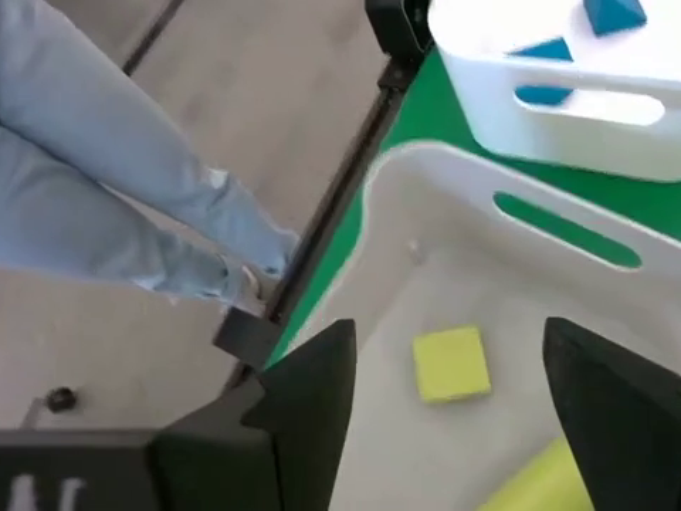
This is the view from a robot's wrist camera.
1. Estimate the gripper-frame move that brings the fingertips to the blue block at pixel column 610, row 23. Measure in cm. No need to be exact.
10 right / 9 up / 19 forward
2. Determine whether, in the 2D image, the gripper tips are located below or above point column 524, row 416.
Above
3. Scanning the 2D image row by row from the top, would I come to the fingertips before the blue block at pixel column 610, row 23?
No
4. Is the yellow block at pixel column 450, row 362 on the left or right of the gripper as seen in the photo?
right
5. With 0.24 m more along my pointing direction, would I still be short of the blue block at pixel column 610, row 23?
No
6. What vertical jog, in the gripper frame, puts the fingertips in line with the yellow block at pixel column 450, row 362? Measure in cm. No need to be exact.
6 down
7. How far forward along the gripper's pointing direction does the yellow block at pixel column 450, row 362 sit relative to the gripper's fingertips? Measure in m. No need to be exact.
0.08
